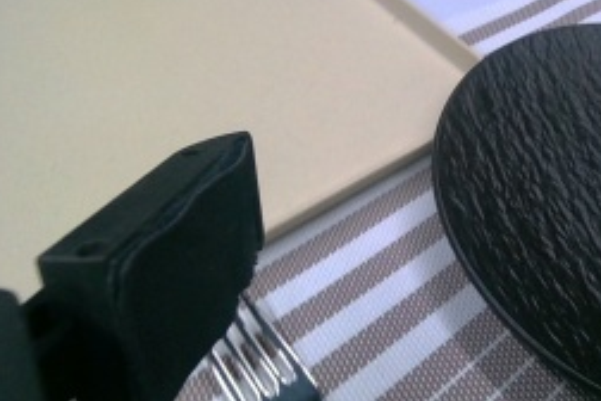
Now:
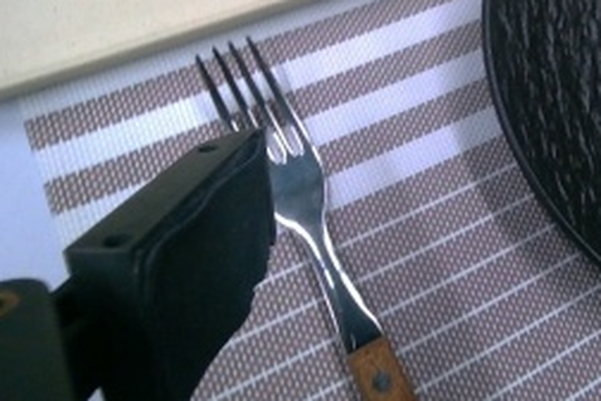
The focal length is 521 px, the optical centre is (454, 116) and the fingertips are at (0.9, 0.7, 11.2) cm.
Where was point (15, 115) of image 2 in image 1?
out of view
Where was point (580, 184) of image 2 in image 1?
[571, 328]
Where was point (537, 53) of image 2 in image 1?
[494, 222]
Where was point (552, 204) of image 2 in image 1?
[548, 353]
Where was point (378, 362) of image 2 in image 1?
out of view
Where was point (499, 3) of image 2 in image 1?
[449, 189]
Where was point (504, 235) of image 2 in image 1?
out of view
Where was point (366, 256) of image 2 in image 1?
out of view
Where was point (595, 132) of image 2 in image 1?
[568, 278]
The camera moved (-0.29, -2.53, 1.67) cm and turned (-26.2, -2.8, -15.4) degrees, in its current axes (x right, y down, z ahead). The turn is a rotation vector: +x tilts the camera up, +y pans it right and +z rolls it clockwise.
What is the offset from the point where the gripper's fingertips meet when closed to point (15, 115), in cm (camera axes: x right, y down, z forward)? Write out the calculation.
Same point in image 1: out of view, so can't triangulate
Depth by eye ≈ 16.9 cm
Right of the camera ≈ -14.4 cm
Down from the camera ≈ 0.0 cm
Offset = (right, down, depth) − fingertips = (-14.4, 0.0, 16.9) − (0.9, 0.7, 11.2) = (-15.3, -0.7, 5.7) cm
If I closed now, would that point be between the fingertips? no
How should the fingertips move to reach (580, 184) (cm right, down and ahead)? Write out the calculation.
Same point in image 1: (571, 328)
Lens distortion: small
Corrected for the turn = (571, 328) rotated by (26.2, 2.8, 15.4) degrees = (562, 107)
Shift in y = 107 − 184 = -77 px
Pixels from centre = 107 − 116 = -9 px
Depth = (focal length × move down − pixels from centre × move ahead) / shift = (521 × (-2.53) − (-9) × 1.67) / (-77) = (-1318.13 − (-15.03)) / (-77) = -1303.1 / (-77) = 16.9 cm
Right of the camera = (x − centre x) × depth / focal length = (580 − 454) × 16.9 / 521 = 4.1 cm
Down from the camera = (y − centre y) × depth / focal length = (184 − 116) × 16.9 / 521 = 2.2 cm
Offset = (right, down, depth) − fingertips = (4.1, 2.2, 16.9) − (0.9, 0.7, 11.2) = (3.2, 1.5, 5.7) cm
If I closed now, would that point be between the fingertips? no
